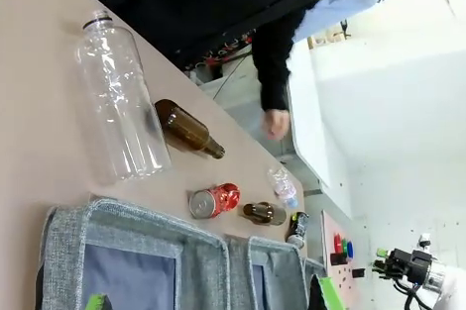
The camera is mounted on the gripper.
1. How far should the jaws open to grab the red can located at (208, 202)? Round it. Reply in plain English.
The red can located at (208, 202) is roughly 5 cm across.
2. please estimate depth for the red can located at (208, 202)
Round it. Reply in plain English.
The distance from the camera to the red can located at (208, 202) is 61 cm.
